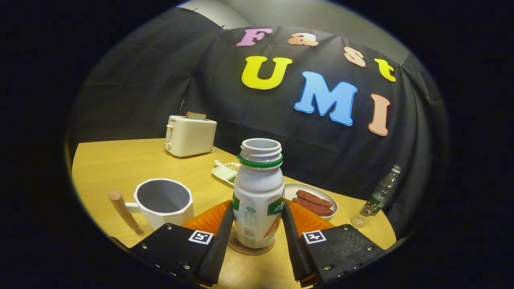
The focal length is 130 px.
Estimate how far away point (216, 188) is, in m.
0.337
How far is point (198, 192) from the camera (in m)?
0.292
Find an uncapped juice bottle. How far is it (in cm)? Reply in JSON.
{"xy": [258, 196], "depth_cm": 10.4}
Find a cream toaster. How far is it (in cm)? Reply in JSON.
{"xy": [189, 135], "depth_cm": 50.3}
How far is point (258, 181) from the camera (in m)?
0.105
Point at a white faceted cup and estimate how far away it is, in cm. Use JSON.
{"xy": [164, 204], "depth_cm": 14.6}
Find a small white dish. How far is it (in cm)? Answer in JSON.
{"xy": [225, 171], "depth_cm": 42.7}
